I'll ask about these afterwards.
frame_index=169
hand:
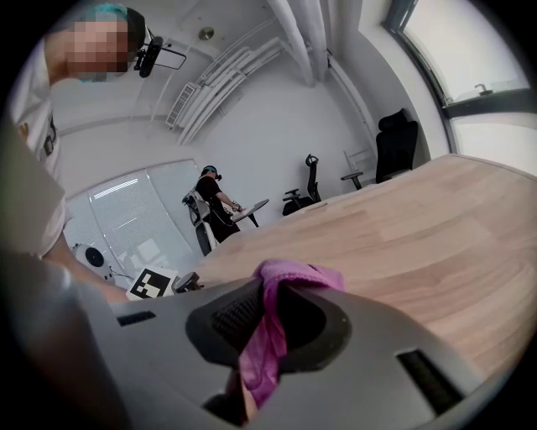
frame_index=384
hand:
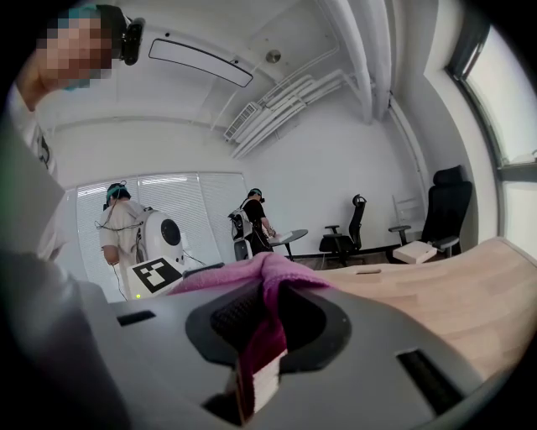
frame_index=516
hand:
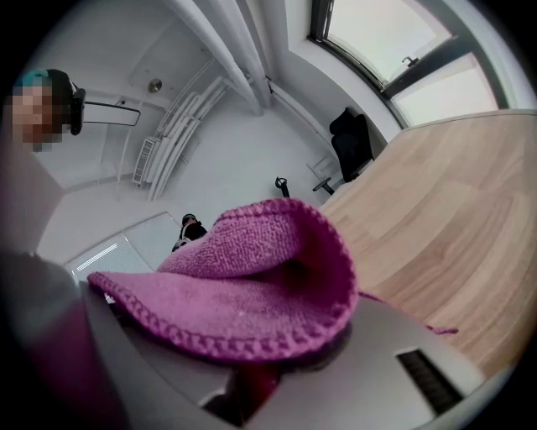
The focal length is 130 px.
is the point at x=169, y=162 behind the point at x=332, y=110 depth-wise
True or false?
true

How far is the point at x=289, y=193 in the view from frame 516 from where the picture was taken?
It's 2.09 m away.

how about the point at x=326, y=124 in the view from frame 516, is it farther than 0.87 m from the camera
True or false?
true

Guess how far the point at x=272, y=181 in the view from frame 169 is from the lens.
Depth: 2.25 m.

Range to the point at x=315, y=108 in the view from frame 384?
Depth: 1.83 m.

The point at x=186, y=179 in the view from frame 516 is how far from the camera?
Approximately 2.31 m.

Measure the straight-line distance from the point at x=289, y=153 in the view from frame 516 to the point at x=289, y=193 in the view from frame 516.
Around 0.66 m.

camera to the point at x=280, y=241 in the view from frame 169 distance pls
Maybe 0.41 m.

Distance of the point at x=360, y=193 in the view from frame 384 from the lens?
Maybe 1.68 m.

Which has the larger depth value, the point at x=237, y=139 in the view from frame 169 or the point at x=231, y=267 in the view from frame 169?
The point at x=237, y=139 in the view from frame 169 is the farther one.

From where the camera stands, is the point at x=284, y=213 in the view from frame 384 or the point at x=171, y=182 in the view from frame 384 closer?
The point at x=171, y=182 in the view from frame 384, I think.

